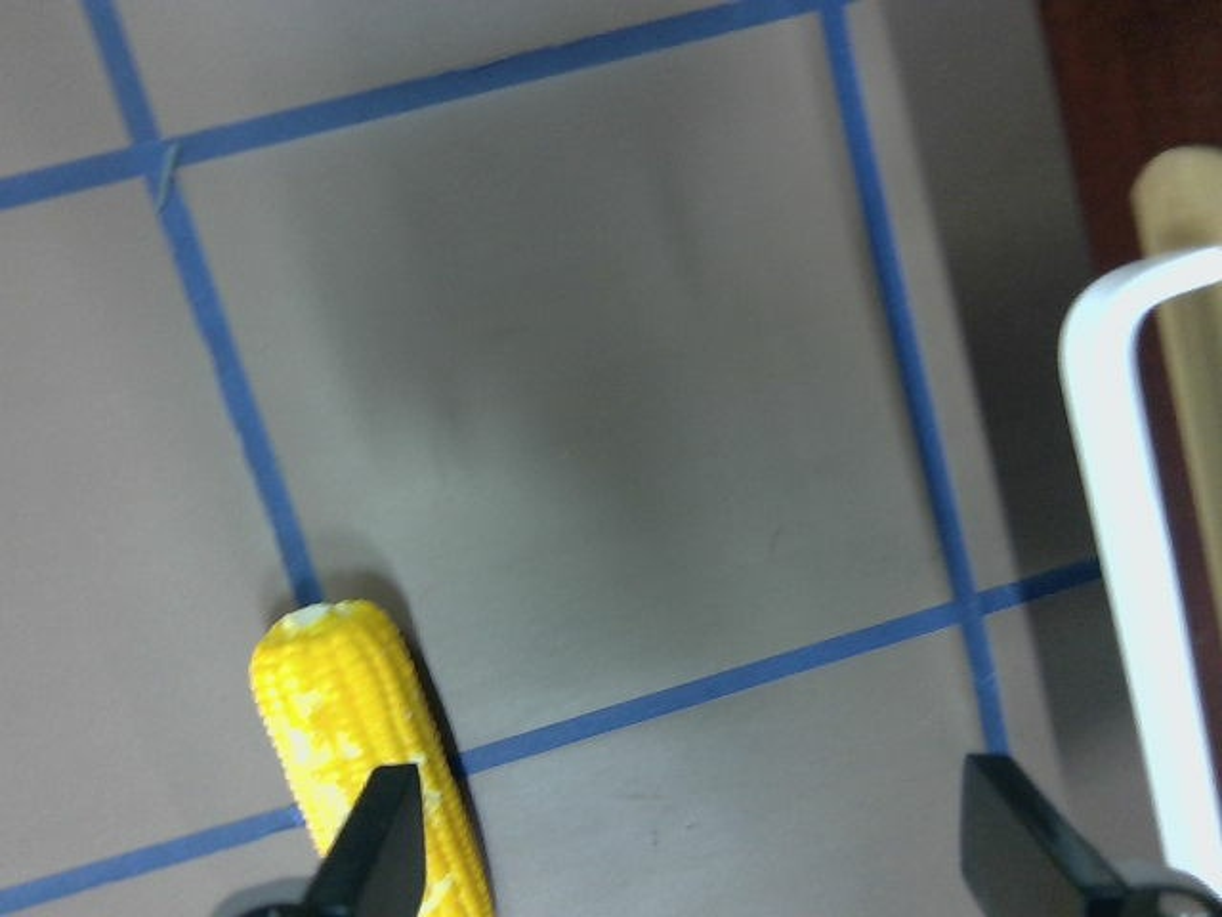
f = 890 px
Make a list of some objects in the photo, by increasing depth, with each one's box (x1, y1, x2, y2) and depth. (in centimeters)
1. white plastic handle: [1060, 246, 1222, 892]; 18.3 cm
2. yellow corn cob: [250, 602, 493, 917]; 28.2 cm

